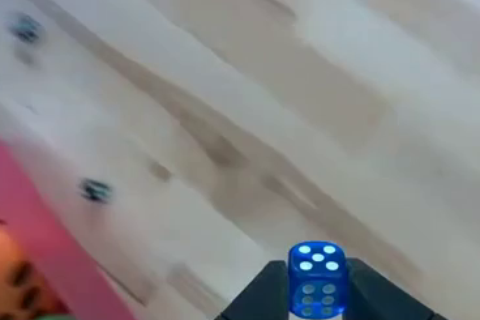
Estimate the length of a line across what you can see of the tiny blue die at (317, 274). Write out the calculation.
True size ≈ 1.9 cm
Edge pixels: (317, 240), (317, 319)
Size in the image = 319 − 240 = 79 px
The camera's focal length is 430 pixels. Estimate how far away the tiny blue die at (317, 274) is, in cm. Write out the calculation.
Distance from the camera = focal length × true size / size in the image = 430 × 1.9 / 79 = 10.3 cm
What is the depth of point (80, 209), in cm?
31.6
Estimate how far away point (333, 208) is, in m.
0.292
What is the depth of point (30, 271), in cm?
25.7
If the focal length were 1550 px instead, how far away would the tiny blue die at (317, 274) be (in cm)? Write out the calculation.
Distance from the camera = focal length × true size / size in the image = 1550 × 1.9 / 79 = 37.3 cm
